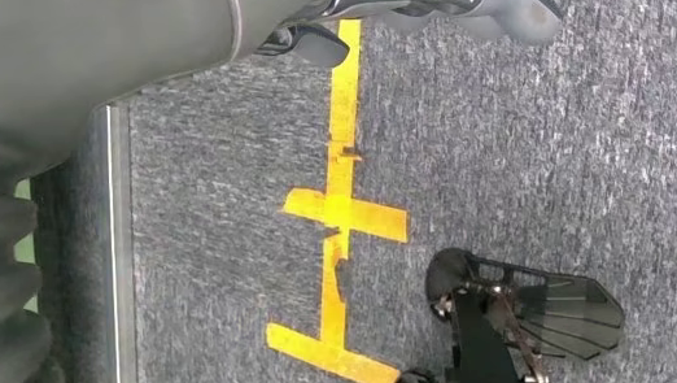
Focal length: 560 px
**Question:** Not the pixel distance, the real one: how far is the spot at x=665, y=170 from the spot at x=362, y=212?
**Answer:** About 16.3 inches

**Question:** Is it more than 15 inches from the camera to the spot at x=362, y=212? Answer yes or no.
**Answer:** Yes

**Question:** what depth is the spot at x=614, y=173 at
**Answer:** About 23.8 inches

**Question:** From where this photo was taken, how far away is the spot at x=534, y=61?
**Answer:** About 25.2 inches

